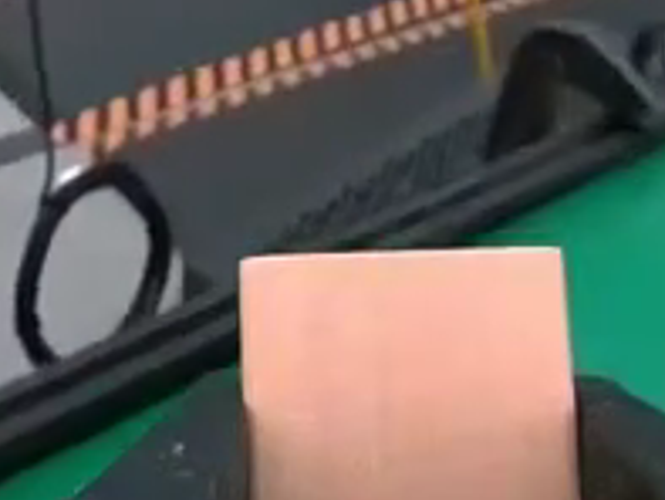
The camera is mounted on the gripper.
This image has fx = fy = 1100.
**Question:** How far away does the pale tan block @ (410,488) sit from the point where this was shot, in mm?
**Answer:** 96 mm

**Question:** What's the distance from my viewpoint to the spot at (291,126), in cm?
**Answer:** 185.1 cm

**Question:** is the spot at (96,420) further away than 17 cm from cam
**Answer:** yes

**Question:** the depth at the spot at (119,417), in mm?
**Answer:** 339 mm

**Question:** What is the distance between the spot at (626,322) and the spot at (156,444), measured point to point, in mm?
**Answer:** 339 mm

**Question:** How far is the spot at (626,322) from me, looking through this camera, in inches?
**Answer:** 16.0 in

